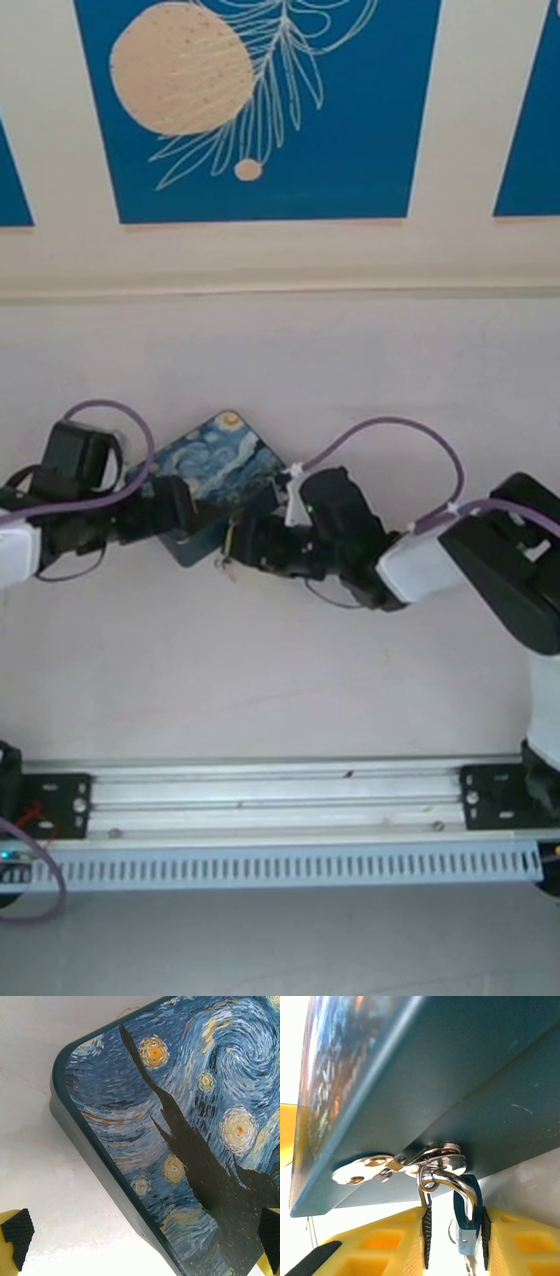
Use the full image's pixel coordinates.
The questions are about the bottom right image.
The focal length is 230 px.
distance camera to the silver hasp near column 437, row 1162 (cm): 7.5
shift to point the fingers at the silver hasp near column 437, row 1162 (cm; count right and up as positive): (-0.7, 3.1)
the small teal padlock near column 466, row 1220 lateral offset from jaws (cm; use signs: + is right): 0.4
